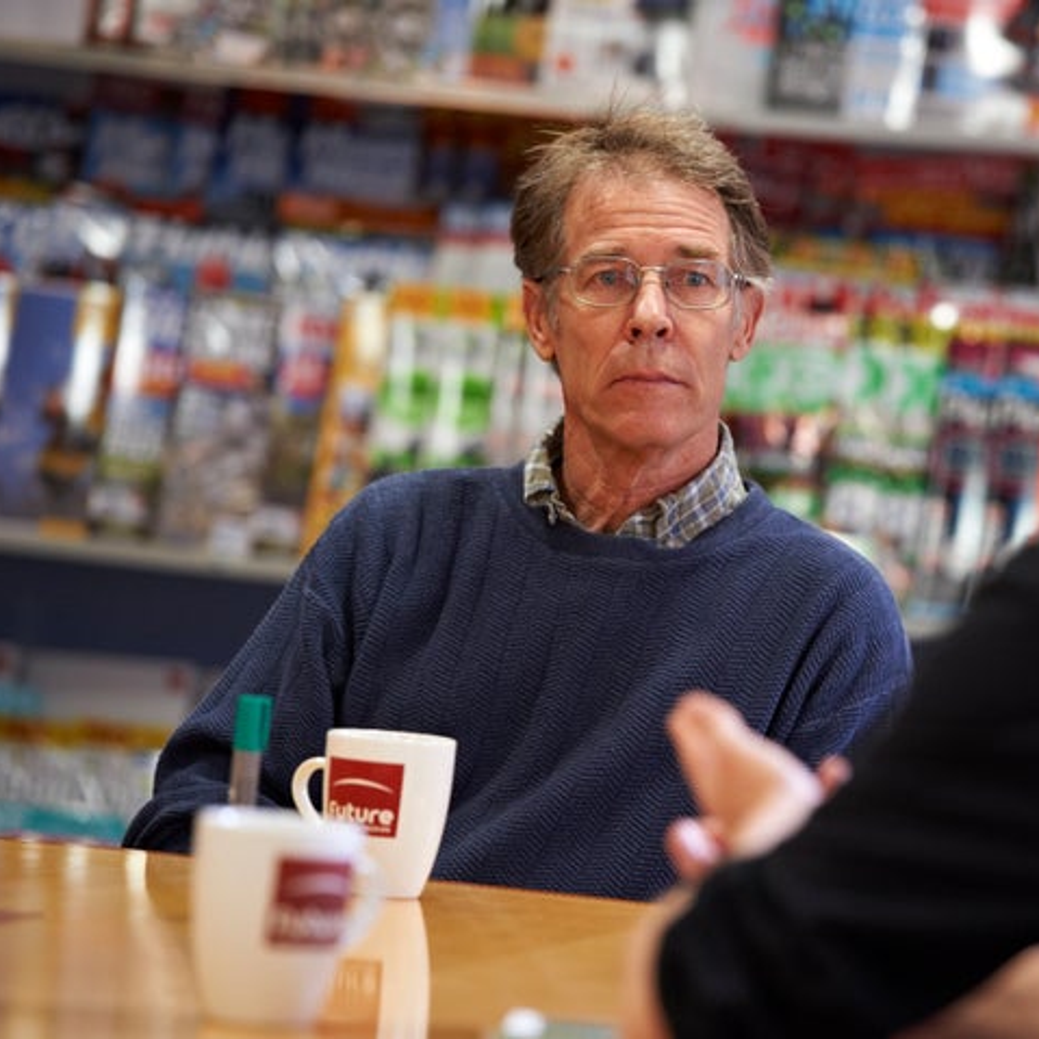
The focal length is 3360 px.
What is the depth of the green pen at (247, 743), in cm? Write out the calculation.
Edges: (255, 693), (244, 806)
True span across the line of sight: about 6.8 cm
Span in pixels = sqrt((255 - 244)^2 + (806 - 693)^2) = 114 px
Distance from the camera = focal length * true span / span in pixels = 3360 * 6.8 / 114 = 200.4 cm
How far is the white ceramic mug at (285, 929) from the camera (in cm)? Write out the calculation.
Edges: (285, 811), (285, 1026)
True span across the line of sight: about 10.7 cm
Span in pixels = 1026 - 811 = 215 px
Distance from the camera = focal length * true span / span in pixels = 3360 * 10.7 / 215 = 167.2 cm
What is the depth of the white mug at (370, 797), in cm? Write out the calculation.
Edges: (388, 730), (389, 898)
True span across the line of sight: about 10.2 cm
Span in pixels = sqrt((389 - 388)^2 + (898 - 730)^2) = 168 px
Distance from the camera = focal length * true span / span in pixels = 3360 * 10.2 / 168 = 204.0 cm
